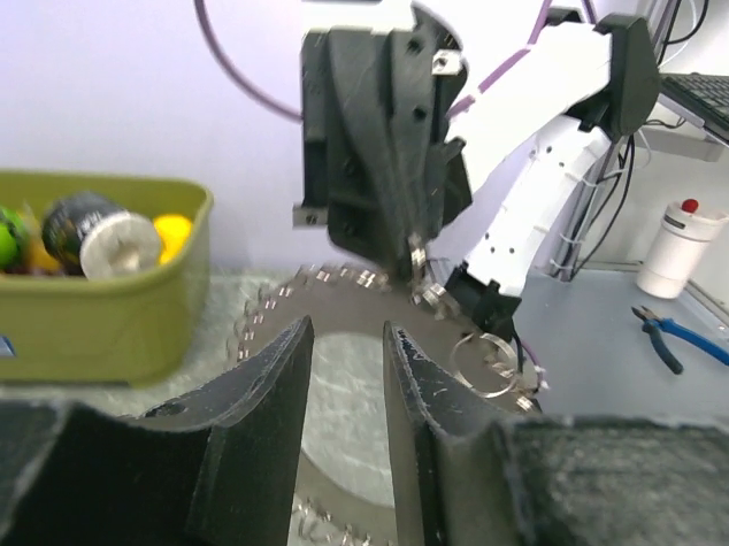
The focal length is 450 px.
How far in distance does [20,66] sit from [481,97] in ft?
2.172

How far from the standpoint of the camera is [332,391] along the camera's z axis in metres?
0.555

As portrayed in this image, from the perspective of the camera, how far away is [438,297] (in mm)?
167

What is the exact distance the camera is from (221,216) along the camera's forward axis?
0.777m

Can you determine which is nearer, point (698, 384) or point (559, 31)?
point (559, 31)

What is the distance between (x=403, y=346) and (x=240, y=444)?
59mm

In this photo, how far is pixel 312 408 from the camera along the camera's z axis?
1.735ft

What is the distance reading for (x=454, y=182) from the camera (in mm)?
345

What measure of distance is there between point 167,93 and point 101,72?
92 millimetres

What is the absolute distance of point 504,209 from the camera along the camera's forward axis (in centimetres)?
49.4

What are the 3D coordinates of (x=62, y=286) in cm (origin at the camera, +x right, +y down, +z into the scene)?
(-28.0, 1.3, 41.3)

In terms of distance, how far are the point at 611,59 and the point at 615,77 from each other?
17 mm

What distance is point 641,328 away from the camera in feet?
2.383

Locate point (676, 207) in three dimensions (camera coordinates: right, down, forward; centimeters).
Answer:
(53.7, -11.3, 76.7)

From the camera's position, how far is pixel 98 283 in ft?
1.375

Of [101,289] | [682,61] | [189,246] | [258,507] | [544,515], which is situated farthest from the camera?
[682,61]

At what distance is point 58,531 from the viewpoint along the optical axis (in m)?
0.032

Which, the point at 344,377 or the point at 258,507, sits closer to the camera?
the point at 258,507

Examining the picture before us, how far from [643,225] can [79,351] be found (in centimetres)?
98.2

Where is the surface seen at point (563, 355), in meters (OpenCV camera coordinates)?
(0.291, 0.121, 0.652)

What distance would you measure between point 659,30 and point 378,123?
0.659 meters

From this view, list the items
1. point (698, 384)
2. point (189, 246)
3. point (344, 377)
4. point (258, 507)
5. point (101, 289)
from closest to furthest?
point (258, 507) → point (101, 289) → point (189, 246) → point (344, 377) → point (698, 384)
